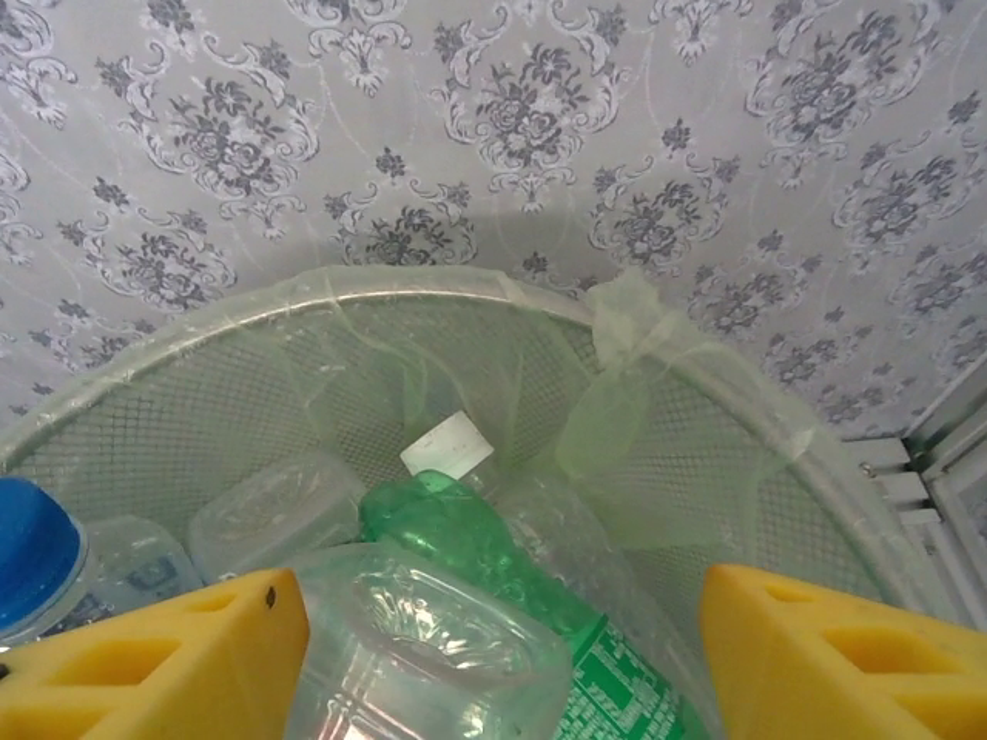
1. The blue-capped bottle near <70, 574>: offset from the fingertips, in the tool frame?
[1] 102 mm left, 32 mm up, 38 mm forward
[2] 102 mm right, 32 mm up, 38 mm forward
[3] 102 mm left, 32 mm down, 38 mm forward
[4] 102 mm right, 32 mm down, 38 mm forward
3
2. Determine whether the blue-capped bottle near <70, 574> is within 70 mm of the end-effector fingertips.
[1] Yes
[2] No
2
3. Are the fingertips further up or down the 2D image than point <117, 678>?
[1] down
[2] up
2
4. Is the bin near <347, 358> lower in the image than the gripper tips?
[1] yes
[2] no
2
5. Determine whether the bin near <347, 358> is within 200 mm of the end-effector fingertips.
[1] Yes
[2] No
1
